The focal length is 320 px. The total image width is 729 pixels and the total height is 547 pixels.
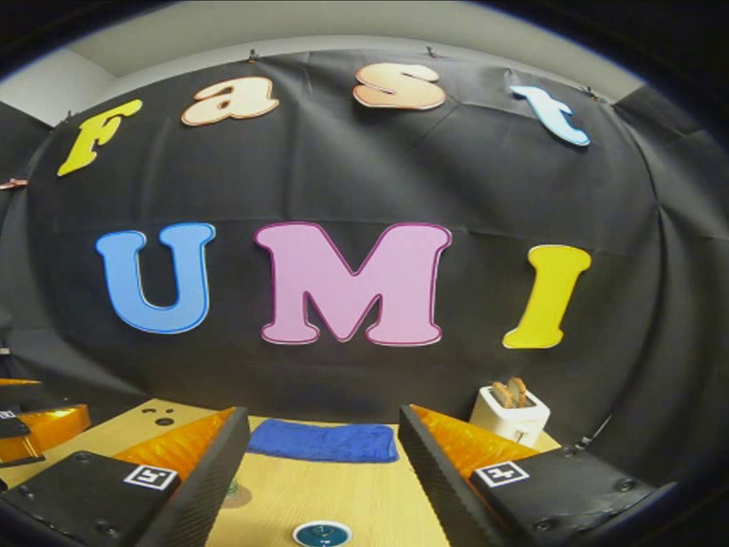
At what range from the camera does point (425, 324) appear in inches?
25.87

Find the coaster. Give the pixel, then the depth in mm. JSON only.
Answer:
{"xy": [238, 496], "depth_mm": 406}

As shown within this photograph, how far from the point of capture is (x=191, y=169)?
2.032 feet

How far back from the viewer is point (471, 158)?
0.653m

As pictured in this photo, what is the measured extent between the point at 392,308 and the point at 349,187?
319 mm

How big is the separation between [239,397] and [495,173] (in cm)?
89.4

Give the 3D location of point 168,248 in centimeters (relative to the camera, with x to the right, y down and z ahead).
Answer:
(-46.2, -7.9, 61.8)

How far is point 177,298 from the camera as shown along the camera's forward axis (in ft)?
2.036

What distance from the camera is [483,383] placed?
26.96 inches

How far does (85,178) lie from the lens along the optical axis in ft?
1.968

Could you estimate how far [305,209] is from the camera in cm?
66.3

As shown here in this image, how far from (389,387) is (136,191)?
2.842 ft

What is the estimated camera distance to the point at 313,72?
2.116ft

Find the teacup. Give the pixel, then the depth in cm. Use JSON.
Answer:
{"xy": [321, 534], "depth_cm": 30.8}

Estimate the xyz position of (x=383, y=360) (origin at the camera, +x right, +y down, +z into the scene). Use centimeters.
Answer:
(4.7, 22.3, 66.8)

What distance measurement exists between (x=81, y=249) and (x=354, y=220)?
782 millimetres
